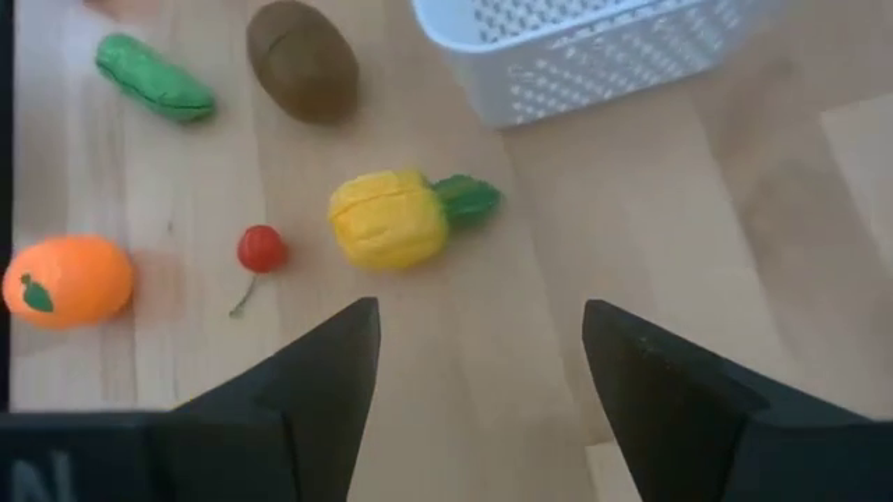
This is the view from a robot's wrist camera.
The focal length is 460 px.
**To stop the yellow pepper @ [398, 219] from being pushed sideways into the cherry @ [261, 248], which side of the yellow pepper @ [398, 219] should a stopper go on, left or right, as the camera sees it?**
left

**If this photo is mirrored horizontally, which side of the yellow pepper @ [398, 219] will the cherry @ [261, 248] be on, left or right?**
right

